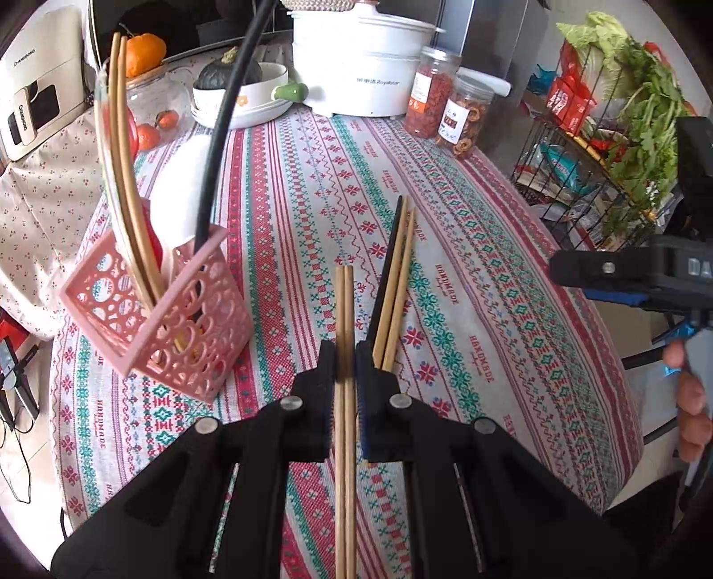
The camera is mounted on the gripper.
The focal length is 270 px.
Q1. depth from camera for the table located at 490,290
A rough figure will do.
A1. 224 millimeters

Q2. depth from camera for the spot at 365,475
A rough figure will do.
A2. 139 millimeters

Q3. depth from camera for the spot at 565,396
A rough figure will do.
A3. 163 millimeters

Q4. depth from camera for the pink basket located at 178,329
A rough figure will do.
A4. 103 millimeters

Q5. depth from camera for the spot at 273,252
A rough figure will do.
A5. 229 millimeters

